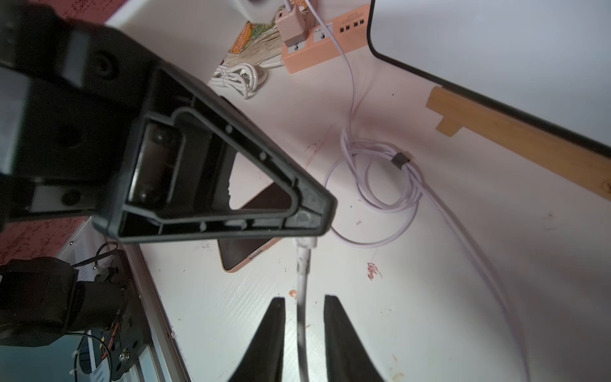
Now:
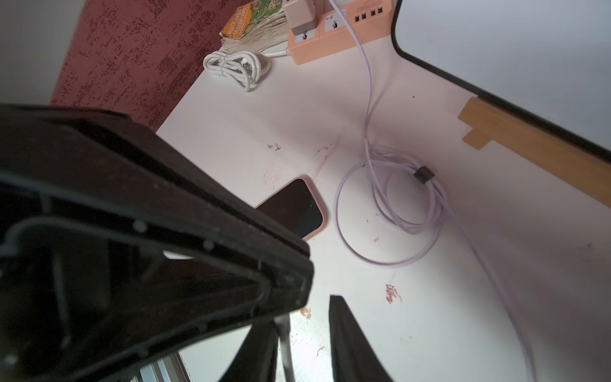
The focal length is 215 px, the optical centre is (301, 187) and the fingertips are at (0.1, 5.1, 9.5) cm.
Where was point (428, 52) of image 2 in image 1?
[397, 51]
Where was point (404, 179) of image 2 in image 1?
[383, 165]
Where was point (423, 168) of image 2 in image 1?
[398, 154]
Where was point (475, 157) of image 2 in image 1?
[448, 143]
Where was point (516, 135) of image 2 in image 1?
[472, 116]
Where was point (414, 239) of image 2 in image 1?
[393, 219]
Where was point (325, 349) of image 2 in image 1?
[312, 327]
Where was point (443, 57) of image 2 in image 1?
[410, 54]
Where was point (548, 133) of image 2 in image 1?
[502, 113]
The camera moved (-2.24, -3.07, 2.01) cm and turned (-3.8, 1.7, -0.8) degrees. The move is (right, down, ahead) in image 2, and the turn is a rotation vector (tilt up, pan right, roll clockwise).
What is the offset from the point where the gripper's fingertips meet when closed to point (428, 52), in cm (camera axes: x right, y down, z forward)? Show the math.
In image 1: (397, 51)
Lens distortion: small
Without the rotation = (397, 51) rotated by (3.8, -1.7, 0.8) degrees = (396, 34)
Shift in x = 396 - 428 = -32 px
Pixels from centre = 396 - 301 = 95 px
Depth = (focal length × move right - pixels from centre × move ahead) / shift = (215 × (-2.24) - 95 × 2.01) / (-32) = (-481.6 - 190.95) / (-32) = -672.55 / (-32) = 21.0 cm
Right of the camera ≈ 12.5 cm
Down from the camera ≈ -12.3 cm
Offset = (right, down, depth) - fingertips = (12.5, -12.3, 21.0) - (0.1, 5.1, 9.5) = (12.4, -17.4, 11.5) cm
Between the fingers? no
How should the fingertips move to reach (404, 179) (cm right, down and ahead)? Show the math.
In image 1: (383, 165)
Lens distortion: small
Without the rotation = (383, 165) rotated by (3.8, -1.7, 0.8) degrees = (377, 152)
Shift in x = 377 - 404 = -27 px
Pixels from centre = 377 - 301 = 76 px
Depth = (focal length × move right - pixels from centre × move ahead) / shift = (215 × (-2.24) - 76 × 2.01) / (-27) = (-481.6 - 152.76) / (-27) = -634.36 / (-27) = 23.5 cm
Right of the camera = (x - centre x) × depth / focal length = (404 - 301) × 23.5 / 215 = 11.3 cm
Down from the camera = (y - centre y) × depth / focal length = (179 - 187) × 23.5 / 215 = -0.9 cm
Offset = (right, down, depth) - fingertips = (11.3, -0.9, 23.5) - (0.1, 5.1, 9.5) = (11.2, -6.0, 14.0) cm
Between the fingers? no
